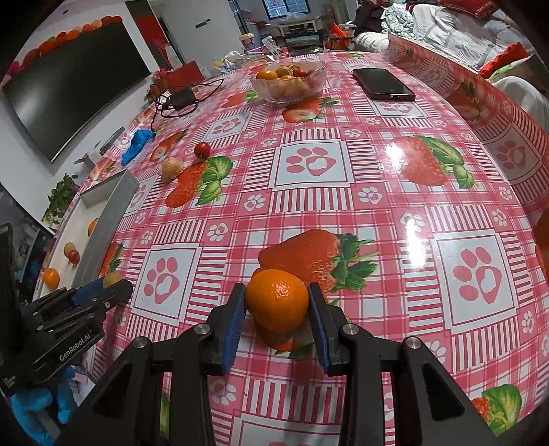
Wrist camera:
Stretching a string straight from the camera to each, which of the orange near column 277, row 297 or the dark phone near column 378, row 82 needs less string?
the orange
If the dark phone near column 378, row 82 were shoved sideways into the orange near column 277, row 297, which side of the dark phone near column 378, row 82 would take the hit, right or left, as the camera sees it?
left
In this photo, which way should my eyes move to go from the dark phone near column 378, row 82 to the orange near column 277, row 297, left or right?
left
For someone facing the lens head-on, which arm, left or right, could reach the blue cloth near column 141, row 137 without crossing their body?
right
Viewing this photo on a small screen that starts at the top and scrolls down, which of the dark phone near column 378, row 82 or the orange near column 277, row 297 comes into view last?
the orange
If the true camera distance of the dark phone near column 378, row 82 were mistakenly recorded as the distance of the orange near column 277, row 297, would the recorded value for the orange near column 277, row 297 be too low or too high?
too high
